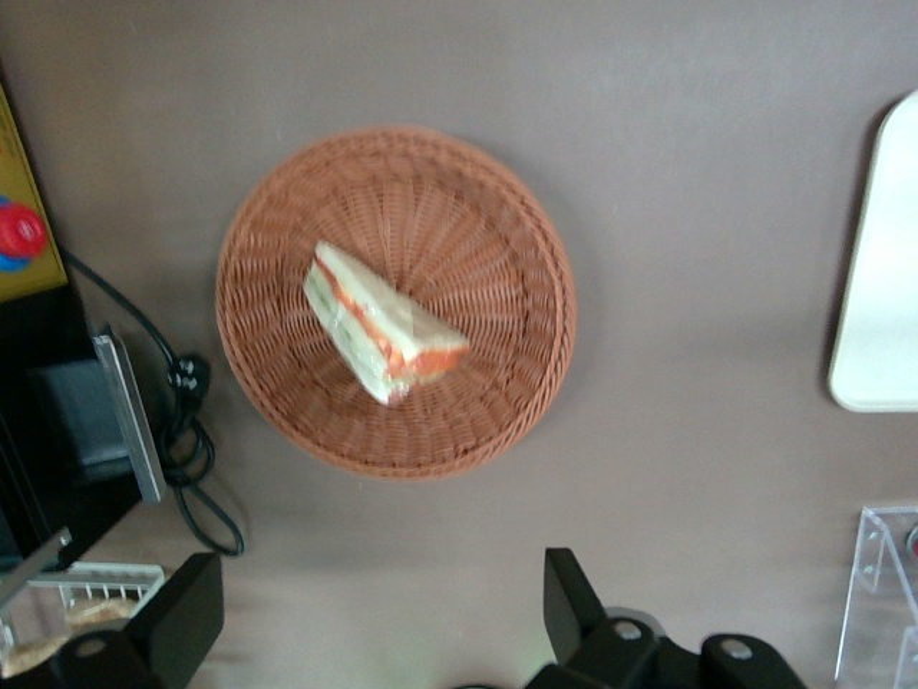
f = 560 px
The real-world width of the round reddish-brown wicker basket is close to 11.4 inches.
Between the round reddish-brown wicker basket at (488, 217) and the cream tray at (884, 287), the distance is 13.4 inches.
The camera sees the cream tray at a depth of 18.4 inches.
